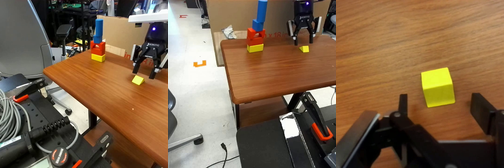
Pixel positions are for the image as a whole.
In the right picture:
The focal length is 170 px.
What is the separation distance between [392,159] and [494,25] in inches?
7.14

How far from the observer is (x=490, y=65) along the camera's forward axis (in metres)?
0.18

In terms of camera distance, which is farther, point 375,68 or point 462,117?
point 375,68

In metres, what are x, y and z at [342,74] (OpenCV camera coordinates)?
(-0.095, -0.011, 0.205)

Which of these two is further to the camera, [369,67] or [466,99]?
[369,67]

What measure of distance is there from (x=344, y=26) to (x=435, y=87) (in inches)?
5.63

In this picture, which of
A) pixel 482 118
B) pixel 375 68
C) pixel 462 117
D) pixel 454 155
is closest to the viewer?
pixel 454 155

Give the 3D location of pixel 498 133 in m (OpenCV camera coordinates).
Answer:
(0.044, 0.028, 0.098)

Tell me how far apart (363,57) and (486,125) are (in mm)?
153

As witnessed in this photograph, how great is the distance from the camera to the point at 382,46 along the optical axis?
0.666 ft

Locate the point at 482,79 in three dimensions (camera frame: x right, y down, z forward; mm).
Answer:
(65, -5, 182)

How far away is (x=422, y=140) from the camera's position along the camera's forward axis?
89 mm

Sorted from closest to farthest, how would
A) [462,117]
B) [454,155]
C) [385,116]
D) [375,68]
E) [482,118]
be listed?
[454,155] → [385,116] → [482,118] → [462,117] → [375,68]

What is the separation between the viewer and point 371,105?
19.5 cm

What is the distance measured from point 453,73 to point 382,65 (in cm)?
8.2

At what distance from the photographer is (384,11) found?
210 mm

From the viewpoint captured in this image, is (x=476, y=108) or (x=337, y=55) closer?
(x=476, y=108)

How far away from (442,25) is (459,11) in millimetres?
24

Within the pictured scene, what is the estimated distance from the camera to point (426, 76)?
176mm

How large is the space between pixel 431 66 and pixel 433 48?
0.84 inches

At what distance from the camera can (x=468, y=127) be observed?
0.18m

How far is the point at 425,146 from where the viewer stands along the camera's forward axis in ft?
0.28

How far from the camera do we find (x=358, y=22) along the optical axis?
0.21 meters
